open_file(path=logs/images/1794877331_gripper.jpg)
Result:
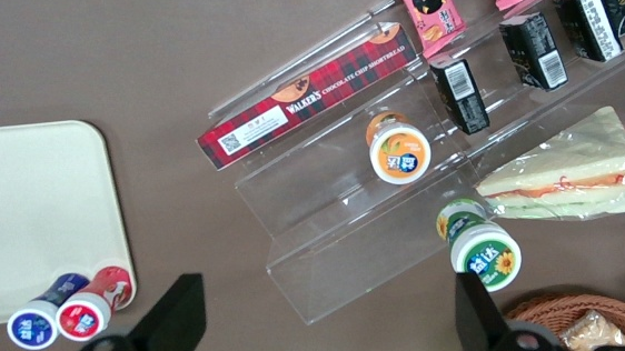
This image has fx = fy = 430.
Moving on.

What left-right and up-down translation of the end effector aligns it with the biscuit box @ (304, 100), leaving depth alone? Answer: Shift 4.8 centimeters left and 4.6 centimeters up.
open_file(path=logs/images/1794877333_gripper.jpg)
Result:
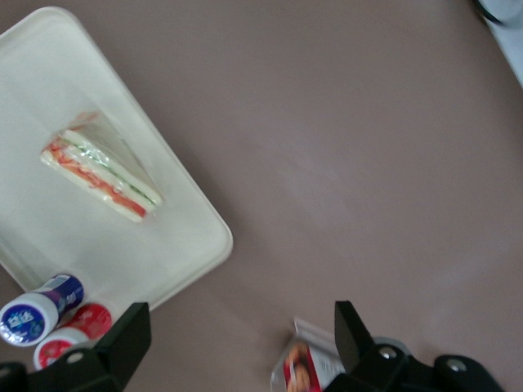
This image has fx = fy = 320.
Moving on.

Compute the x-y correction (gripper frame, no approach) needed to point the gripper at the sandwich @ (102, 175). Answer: Correction is 17.1 centimeters left and 5.1 centimeters up.
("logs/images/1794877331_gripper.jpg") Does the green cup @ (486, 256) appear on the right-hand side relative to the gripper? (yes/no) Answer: yes
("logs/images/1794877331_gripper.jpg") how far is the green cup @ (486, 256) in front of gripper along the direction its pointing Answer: Estimated 18.7 centimeters.
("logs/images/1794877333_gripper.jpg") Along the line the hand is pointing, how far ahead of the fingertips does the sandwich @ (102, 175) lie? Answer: Roughly 19.9 centimeters ahead of the tips.
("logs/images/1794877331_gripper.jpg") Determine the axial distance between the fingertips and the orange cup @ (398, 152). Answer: Around 23.6 centimeters to go.
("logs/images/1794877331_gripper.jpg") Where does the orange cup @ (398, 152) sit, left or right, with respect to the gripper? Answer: Right, that's it.
